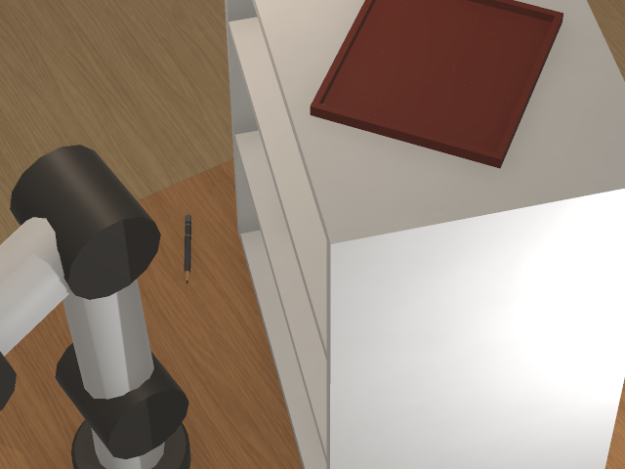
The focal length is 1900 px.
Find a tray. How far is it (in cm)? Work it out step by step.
Pixel: (439, 72)
Edge pixels: (345, 38), (532, 91)
Size in the image = sqrt((532 - 345)**2 + (91 - 38)**2) = 194 px
Real size ~ 18.8 cm
Distance = focal length * real size / size in the image = 1900 * 18.8 / 194 = 184.1 cm
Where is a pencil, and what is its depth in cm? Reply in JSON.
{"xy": [187, 246], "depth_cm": 242.0}
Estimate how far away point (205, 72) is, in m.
3.477
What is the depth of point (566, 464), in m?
2.090
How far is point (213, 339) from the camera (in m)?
2.339
